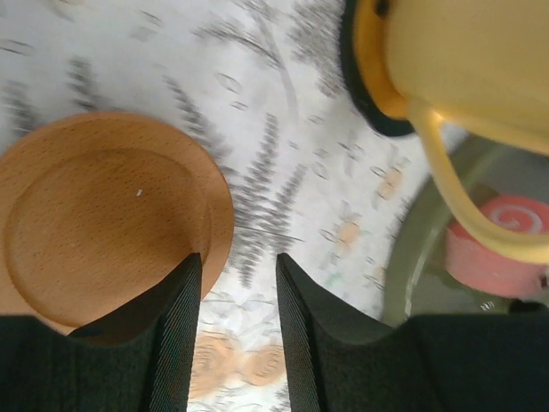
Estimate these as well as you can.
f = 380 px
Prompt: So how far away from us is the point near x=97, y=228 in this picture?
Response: Maybe 0.127 m.

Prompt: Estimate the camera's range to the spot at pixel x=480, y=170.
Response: Looks like 0.209 m.

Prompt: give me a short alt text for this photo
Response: a gripper above a plant-patterned surface with a round brown item, a yellow handled item and a pink swirled item.

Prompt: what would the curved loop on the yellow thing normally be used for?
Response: it looks like a handle, so it'd be for holding or lifting the item.

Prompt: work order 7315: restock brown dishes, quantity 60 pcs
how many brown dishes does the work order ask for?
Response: 60 pcs

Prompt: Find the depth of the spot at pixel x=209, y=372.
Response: Its depth is about 0.184 m.

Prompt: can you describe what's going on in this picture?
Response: a dark two-fingered gripper is pointing down at a white surface printed with grey plants and some orange-brown patches. there's a round brown dish-like thing on the left and a yellow item with a looped handle at the upper right. a pink thing with a swirl on it sits on a greenish-grey round piece at the right edge.

